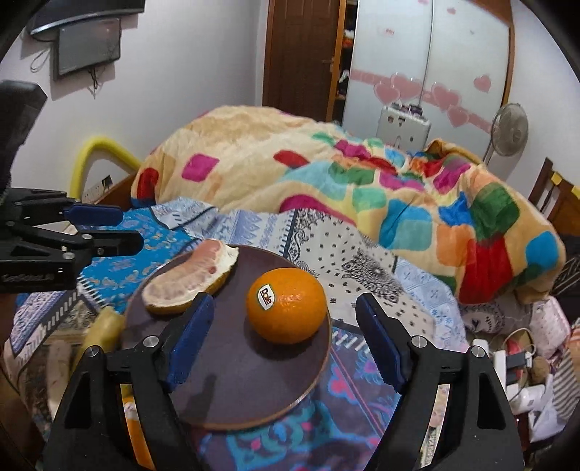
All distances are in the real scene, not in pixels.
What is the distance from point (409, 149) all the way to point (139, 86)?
5.930 feet

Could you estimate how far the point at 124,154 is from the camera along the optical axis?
1018 mm

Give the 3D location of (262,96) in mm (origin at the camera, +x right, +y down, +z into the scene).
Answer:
(-250, -1721, 2274)

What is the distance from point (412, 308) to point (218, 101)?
7.123ft

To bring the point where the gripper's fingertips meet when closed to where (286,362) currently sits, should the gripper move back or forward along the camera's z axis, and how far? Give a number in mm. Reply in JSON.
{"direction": "forward", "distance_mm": 40}

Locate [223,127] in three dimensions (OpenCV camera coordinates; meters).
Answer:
(-0.183, -0.344, 0.608)

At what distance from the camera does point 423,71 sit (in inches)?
44.06

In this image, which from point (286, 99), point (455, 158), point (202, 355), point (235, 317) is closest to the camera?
point (202, 355)

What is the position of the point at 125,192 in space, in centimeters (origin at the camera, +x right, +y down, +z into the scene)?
(-51.6, -15.8, 59.0)

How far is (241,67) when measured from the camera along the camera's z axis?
1802 millimetres

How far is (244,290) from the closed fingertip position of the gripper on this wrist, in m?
0.106

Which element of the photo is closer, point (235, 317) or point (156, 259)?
point (235, 317)

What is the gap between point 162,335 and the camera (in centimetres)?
7.4

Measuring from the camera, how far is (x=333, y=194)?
1.471ft

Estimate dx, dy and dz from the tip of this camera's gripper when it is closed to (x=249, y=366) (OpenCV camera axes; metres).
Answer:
(-0.029, 0.070, 0.038)

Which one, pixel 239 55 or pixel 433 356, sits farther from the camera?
pixel 239 55

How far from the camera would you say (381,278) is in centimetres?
26.6

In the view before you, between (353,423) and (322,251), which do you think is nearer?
(353,423)

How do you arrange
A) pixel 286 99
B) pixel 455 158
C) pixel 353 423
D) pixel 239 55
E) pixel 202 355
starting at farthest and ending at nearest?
pixel 286 99
pixel 239 55
pixel 455 158
pixel 202 355
pixel 353 423

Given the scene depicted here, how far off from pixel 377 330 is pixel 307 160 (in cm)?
55.8

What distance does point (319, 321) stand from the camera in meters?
0.166

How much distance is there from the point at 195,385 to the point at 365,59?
2060mm

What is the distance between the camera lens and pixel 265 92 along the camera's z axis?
223.7 centimetres

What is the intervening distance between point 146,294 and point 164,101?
5.150 ft

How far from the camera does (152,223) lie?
0.391 meters

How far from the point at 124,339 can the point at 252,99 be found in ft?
9.101

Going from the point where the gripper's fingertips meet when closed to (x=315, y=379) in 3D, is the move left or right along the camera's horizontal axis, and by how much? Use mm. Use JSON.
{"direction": "right", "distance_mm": 23}
